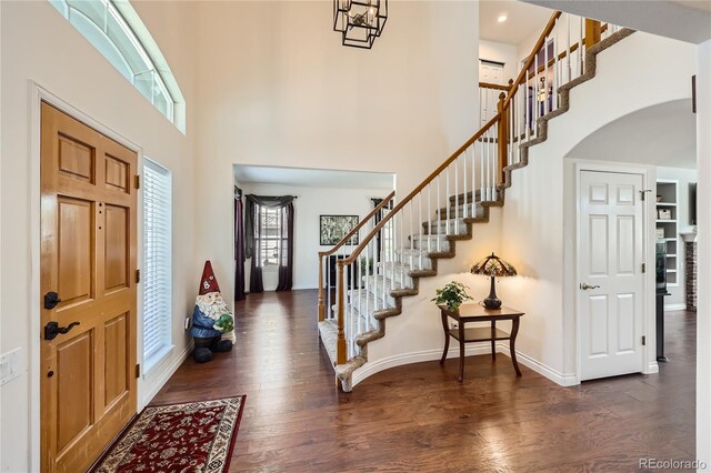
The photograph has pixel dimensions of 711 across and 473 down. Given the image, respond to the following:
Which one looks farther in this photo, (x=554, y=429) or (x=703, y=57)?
(x=554, y=429)

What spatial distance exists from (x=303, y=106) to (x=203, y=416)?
12.4 feet

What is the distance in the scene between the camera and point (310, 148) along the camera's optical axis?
4215 mm

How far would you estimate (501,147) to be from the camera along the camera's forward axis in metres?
3.58

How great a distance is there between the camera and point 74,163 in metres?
1.69

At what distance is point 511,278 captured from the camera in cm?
343

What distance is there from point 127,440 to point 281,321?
286cm

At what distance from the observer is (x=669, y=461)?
6.06 ft

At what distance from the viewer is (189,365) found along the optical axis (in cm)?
323

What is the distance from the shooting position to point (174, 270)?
122 inches

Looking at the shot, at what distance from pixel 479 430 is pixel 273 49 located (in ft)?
16.0

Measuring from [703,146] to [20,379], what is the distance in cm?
308

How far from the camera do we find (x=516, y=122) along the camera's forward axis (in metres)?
3.54

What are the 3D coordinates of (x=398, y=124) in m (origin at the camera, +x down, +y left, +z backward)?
(-1.68, -0.64, -4.49)

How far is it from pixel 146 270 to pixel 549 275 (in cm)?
375

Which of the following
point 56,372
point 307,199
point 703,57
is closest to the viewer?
point 703,57

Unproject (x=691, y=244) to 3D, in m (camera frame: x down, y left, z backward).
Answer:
(0.15, -6.12, -5.45)

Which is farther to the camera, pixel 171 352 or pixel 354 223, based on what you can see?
pixel 354 223

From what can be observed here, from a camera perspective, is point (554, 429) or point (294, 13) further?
point (294, 13)

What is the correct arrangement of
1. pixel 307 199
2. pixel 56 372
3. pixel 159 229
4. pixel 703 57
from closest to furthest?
pixel 703 57 → pixel 56 372 → pixel 159 229 → pixel 307 199

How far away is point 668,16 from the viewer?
1.11 meters

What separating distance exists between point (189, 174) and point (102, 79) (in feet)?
5.87

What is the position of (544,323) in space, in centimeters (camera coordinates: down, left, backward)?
(88, -190, -301)
